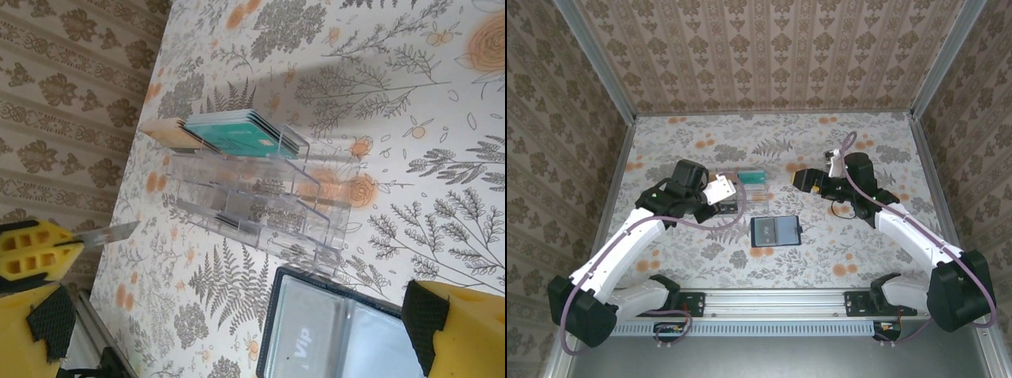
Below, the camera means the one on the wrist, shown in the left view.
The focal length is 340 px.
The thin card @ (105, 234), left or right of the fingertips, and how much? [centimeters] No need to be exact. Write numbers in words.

twelve centimetres left

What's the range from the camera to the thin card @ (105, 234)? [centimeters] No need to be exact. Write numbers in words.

thirty-two centimetres

